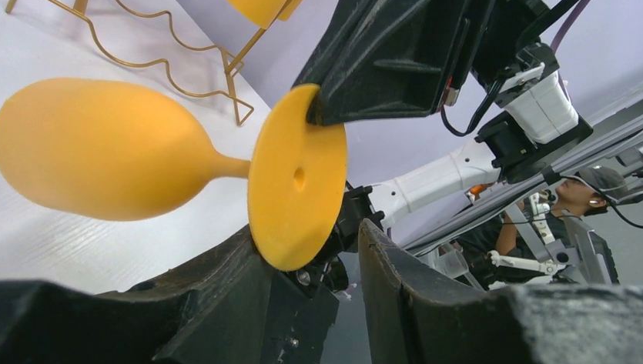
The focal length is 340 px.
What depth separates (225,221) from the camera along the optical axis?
1.581 feet

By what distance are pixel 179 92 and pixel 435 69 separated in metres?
0.50

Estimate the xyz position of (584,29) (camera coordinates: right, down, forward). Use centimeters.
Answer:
(48.8, -28.3, 60.9)

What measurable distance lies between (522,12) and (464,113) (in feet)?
1.71

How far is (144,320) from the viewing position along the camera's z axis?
0.158ft

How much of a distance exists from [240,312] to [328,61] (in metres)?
0.10

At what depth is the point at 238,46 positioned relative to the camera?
785 mm

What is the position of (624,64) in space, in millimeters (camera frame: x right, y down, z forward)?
(572, -222, 618)

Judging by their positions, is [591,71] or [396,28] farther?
[591,71]

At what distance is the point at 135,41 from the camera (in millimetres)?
547

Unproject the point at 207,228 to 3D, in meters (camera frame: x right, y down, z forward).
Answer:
(-0.153, 0.063, 0.449)

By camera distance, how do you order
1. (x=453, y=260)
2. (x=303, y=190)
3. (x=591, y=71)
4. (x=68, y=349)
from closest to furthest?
(x=68, y=349)
(x=303, y=190)
(x=591, y=71)
(x=453, y=260)

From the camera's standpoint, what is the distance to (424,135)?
771 millimetres

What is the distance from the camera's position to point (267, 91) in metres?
0.82

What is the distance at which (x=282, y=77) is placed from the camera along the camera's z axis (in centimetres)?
79.8

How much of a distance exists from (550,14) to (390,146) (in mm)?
564

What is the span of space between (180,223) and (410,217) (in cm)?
62.3

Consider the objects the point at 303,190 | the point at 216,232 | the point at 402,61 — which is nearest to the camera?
the point at 303,190

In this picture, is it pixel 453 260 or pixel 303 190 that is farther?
pixel 453 260

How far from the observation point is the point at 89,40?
18.60 inches

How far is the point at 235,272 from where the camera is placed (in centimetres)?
9.0

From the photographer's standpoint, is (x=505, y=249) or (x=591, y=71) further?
(x=505, y=249)

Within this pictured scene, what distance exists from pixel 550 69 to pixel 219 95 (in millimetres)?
541
